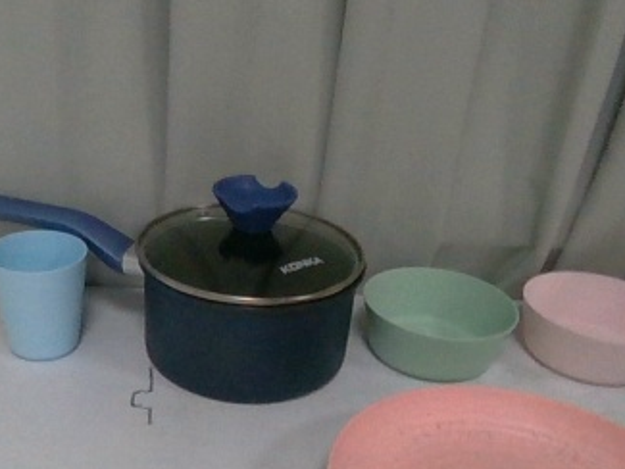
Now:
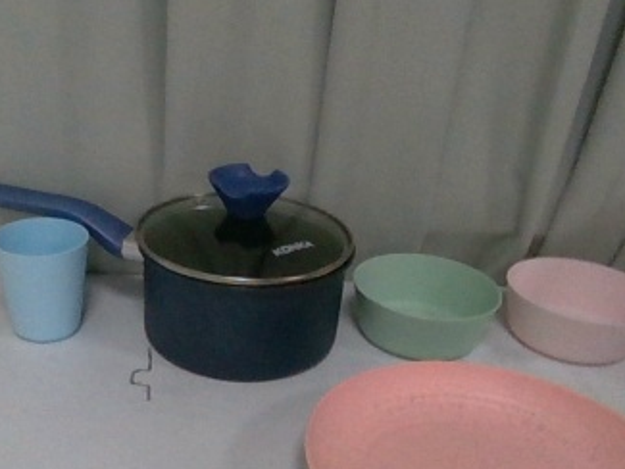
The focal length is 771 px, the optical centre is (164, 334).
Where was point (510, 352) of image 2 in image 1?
[527, 372]
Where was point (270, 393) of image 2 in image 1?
[276, 416]
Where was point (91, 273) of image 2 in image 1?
[90, 287]
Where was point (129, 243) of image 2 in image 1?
[130, 257]
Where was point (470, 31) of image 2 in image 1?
[486, 37]
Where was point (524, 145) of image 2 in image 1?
[541, 155]
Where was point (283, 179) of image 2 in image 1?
[291, 192]
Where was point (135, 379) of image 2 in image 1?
[136, 401]
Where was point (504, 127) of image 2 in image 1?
[521, 137]
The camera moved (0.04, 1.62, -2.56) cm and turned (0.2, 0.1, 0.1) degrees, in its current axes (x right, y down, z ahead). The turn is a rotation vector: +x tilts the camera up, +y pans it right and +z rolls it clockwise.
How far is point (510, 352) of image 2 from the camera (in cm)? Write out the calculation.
Match in image 1: (527, 372)
Lens distortion: small
Corrected for the turn = (527, 372) rotated by (-0.2, -0.1, -0.1) degrees = (525, 374)
Disparity in y = 374 - 352 = 22 px
Pixels from centre = 374 - 334 = 40 px
Depth = (focal length * move down - pixels from centre * move ahead) / disparity = (771 * 1.62 - 40 * (-2.56)) / 22 = (1249.02 - (-102.4)) / 22 = 1351.42 / 22 = 61.4 cm
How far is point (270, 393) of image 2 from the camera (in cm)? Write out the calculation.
Match in image 1: (276, 416)
Lens distortion: small
Corrected for the turn = (276, 416) rotated by (-0.2, -0.1, -0.1) degrees = (275, 419)
Disparity in y = 419 - 393 = 26 px
Pixels from centre = 419 - 334 = 85 px
Depth = (focal length * move down - pixels from centre * move ahead) / disparity = (771 * 1.62 - 85 * (-2.56)) / 26 = (1249.02 - (-217.6)) / 26 = 1466.62 / 26 = 56.4 cm
